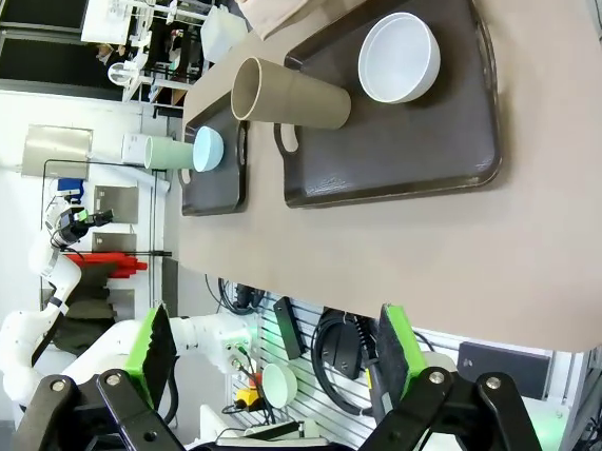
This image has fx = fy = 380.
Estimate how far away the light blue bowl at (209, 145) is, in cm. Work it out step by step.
Physical size: about 10.6 cm
Opposite edges: (208, 126), (208, 171)
Size in the image = 171 - 126 = 45 px
Depth = focal length * physical size / size in the image = 380 * 10.6 / 45 = 89.5 cm
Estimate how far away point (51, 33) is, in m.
3.748
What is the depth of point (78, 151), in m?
4.024
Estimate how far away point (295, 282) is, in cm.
66.4
